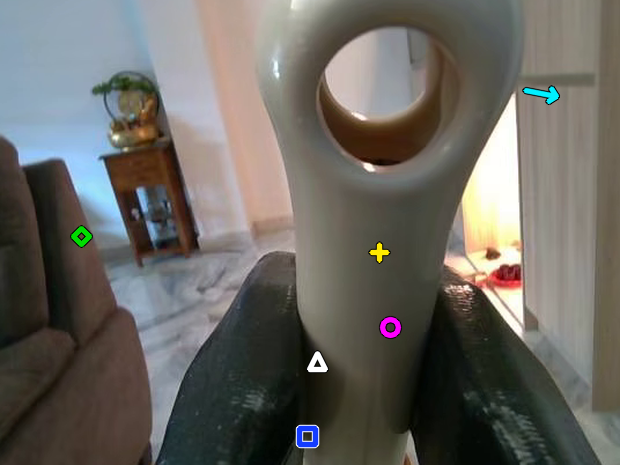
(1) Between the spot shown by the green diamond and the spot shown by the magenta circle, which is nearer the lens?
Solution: spot shown by the magenta circle
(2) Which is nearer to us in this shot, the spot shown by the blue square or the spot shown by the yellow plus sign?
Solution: spot shown by the yellow plus sign
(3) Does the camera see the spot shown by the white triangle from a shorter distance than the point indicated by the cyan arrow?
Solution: yes
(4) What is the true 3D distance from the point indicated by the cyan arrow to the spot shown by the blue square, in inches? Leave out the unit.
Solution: 45
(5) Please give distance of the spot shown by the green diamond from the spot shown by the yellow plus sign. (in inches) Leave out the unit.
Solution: 41
